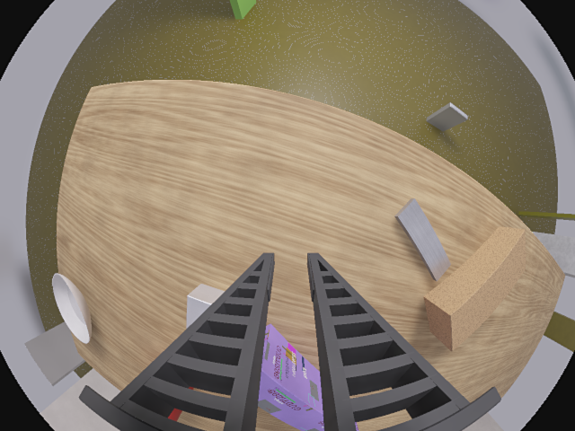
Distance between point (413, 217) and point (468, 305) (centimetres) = 12 cm
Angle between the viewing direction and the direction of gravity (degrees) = 3 deg
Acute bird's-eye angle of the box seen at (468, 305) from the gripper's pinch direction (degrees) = 26 deg
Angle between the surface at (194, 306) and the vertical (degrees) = 90 deg
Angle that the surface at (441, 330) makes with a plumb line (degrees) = 0 deg
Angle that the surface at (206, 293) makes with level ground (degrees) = 90 deg
